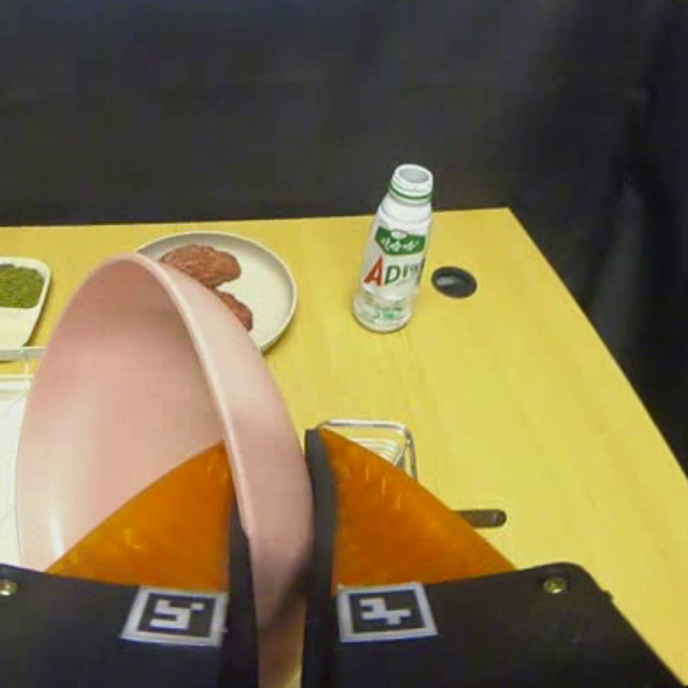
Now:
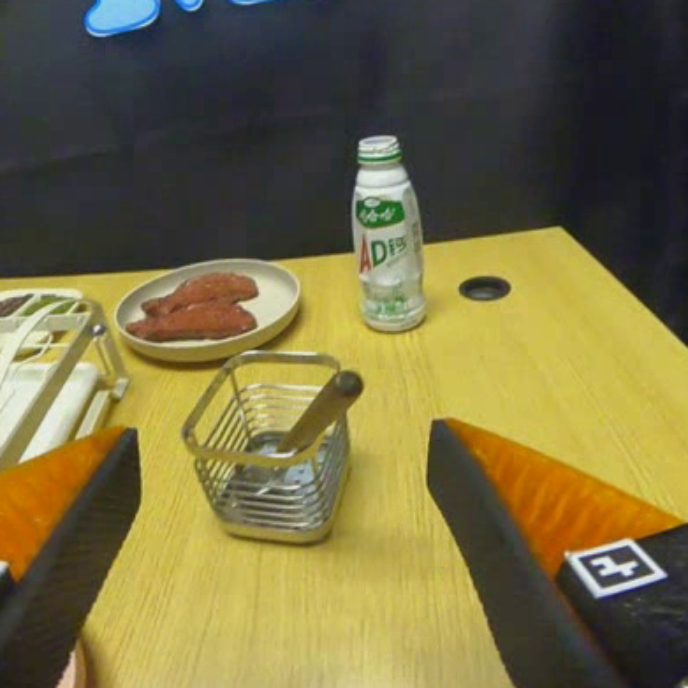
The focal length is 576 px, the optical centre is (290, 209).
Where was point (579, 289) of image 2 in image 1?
[534, 292]
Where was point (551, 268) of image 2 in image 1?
[509, 264]
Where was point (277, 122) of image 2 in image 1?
[259, 85]
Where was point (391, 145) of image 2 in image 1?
[425, 180]
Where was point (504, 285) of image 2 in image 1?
[469, 280]
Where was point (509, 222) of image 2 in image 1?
[464, 200]
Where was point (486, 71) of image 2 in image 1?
[479, 61]
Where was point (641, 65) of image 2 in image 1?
[615, 75]
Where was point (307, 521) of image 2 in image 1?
hidden
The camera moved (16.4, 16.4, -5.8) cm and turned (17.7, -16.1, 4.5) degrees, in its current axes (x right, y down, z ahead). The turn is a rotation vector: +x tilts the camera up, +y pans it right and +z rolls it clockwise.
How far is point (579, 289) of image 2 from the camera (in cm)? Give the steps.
Match in image 1: (534, 292)
Lens distortion: too large to triangulate
Depth by eye ≈ 52.0 cm
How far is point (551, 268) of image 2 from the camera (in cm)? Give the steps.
Match in image 1: (509, 264)
Lens distortion: too large to triangulate
Depth by eye ≈ 58.1 cm
